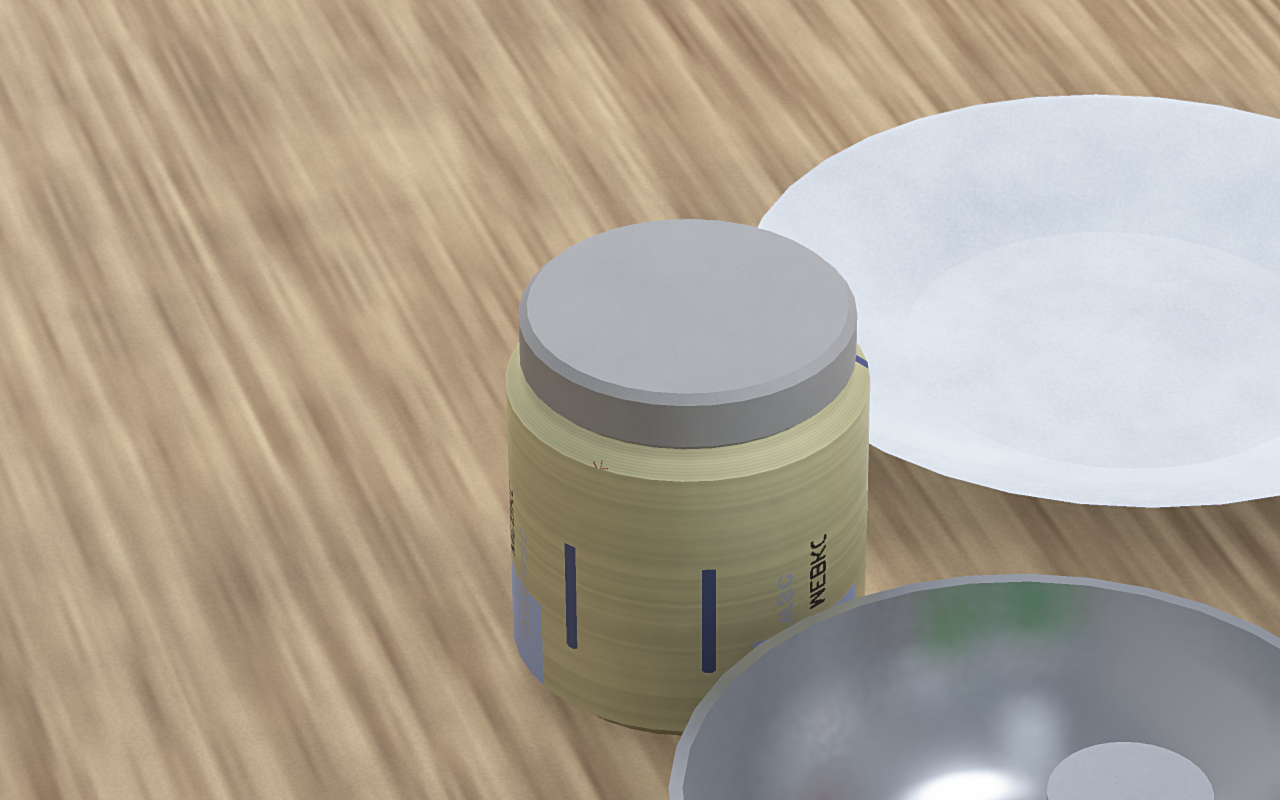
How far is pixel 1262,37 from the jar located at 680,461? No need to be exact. roughly 38 centimetres
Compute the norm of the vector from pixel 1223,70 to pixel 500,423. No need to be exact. 27 centimetres or so.
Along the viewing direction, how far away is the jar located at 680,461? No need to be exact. Estimated at 99 centimetres.
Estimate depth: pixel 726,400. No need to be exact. Roughly 98 centimetres.
